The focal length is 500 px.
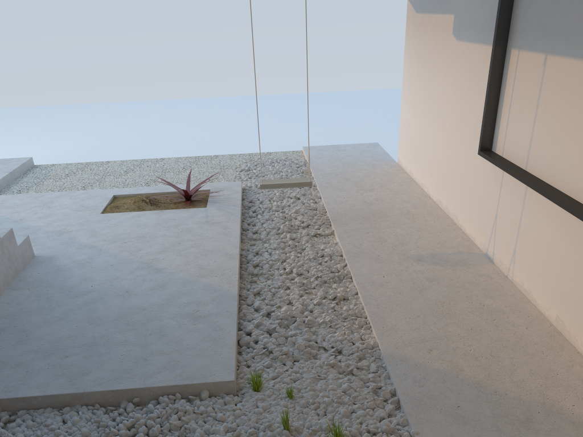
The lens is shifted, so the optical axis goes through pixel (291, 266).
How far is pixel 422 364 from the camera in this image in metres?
2.75

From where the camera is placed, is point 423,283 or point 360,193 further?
point 360,193

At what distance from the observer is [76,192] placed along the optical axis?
214 inches

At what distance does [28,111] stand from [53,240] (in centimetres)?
1247

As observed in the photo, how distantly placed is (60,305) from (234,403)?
153 centimetres

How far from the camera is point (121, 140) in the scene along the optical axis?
35.8ft

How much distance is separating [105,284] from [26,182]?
3495 millimetres

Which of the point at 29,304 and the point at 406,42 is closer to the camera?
the point at 29,304

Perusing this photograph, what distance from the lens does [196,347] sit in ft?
9.40

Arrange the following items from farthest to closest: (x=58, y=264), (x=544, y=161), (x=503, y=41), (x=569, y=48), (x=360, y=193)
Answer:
1. (x=360, y=193)
2. (x=58, y=264)
3. (x=503, y=41)
4. (x=544, y=161)
5. (x=569, y=48)

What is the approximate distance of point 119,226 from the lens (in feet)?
14.9

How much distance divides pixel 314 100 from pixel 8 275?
40.4 feet

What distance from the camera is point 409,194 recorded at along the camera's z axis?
5184 millimetres

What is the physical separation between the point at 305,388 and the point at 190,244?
6.25ft

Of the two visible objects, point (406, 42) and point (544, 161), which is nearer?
point (544, 161)

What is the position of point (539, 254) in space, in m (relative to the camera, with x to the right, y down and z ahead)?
(1.55, -0.07, 3.14)

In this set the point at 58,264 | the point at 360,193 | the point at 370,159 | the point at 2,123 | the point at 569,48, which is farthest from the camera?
the point at 2,123

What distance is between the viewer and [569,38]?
2.68 m

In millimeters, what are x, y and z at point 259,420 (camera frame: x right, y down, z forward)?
(-157, 758, 2461)

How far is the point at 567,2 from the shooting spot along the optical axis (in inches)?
105

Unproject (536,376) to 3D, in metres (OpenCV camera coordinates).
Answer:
(1.28, 0.58, 2.63)

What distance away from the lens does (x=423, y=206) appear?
4857mm

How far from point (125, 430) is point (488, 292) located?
2424 millimetres
